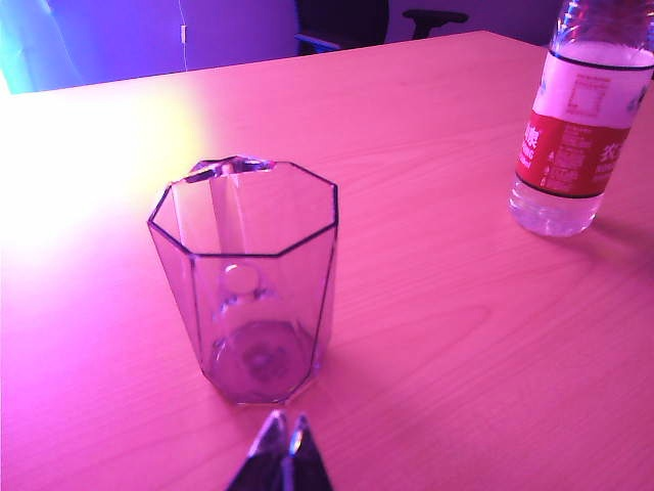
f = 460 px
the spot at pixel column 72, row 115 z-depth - 21.4 inches
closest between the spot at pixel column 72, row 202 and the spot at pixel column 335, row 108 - The spot at pixel column 72, row 202
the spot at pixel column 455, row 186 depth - 16.7 inches
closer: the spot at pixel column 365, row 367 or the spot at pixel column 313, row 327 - The spot at pixel column 313, row 327
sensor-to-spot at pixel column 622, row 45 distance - 10.6 inches
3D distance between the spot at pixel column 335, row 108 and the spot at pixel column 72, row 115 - 12.2 inches
